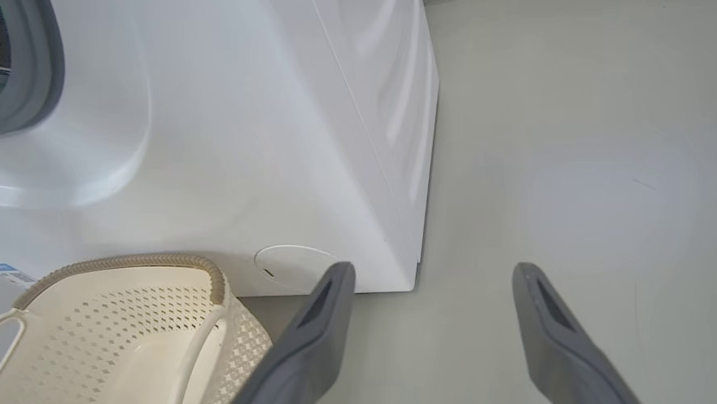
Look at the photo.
> What's the spatial distance between the point at column 504, row 21 and the point at column 351, row 376, in millimeters? Return JSON.
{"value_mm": 711}
> Please tell me the depth of the point at column 351, row 376 as seen from the camera. Answer in millimeters. Return JSON.
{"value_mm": 413}
> 1200 mm — is the point at column 618, row 25 closer than that to the camera? Return JSON.
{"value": true}
> Tell me the distance between the point at column 57, row 190 and the point at column 231, row 339. Answer in millimeters. Return JSON.
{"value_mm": 218}
